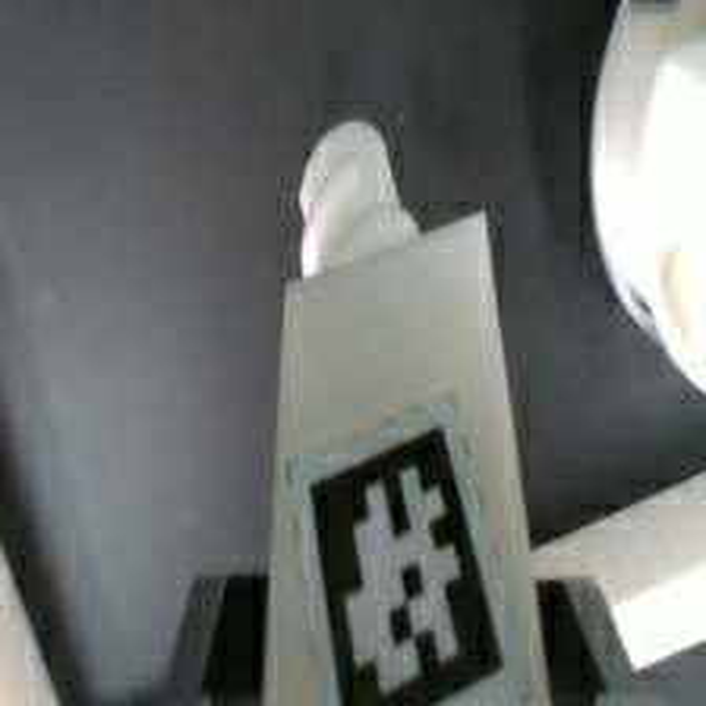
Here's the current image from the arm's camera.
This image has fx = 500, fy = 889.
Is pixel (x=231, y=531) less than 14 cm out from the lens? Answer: No
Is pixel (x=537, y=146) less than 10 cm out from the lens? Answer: No
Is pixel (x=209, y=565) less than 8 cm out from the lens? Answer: No
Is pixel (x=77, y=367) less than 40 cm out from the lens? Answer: Yes
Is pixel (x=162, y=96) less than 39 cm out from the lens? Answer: Yes
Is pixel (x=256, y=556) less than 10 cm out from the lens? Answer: No
